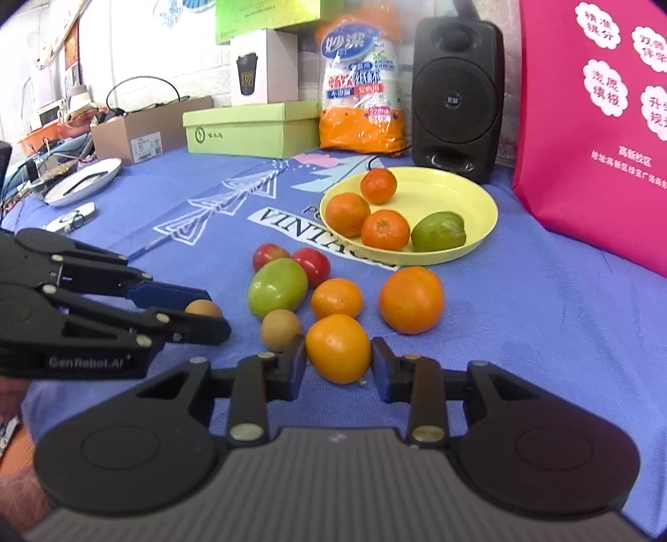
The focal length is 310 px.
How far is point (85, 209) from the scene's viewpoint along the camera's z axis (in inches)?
14.80

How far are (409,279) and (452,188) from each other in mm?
212

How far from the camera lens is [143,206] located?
0.378 metres

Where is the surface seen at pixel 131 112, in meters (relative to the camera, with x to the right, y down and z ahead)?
(-0.641, -0.486, 0.730)

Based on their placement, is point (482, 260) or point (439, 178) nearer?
point (482, 260)

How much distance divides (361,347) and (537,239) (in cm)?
24.3

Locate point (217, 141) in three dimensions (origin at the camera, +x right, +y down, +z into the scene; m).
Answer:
(-0.229, -0.243, 0.538)

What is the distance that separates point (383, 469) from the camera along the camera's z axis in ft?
0.152

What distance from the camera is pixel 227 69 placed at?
62.7cm

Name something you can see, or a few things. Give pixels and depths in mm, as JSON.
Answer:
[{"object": "orange", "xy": [338, 347], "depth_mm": 122}]

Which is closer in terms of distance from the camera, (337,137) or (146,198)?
(146,198)

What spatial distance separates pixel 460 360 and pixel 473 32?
1.266ft

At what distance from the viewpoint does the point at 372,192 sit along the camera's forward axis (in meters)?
0.333

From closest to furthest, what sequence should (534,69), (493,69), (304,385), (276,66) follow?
1. (304,385)
2. (534,69)
3. (493,69)
4. (276,66)

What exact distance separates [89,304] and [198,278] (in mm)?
145

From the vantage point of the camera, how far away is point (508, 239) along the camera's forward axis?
0.271 metres

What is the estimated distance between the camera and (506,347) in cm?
17.9

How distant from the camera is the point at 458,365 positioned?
0.172 m
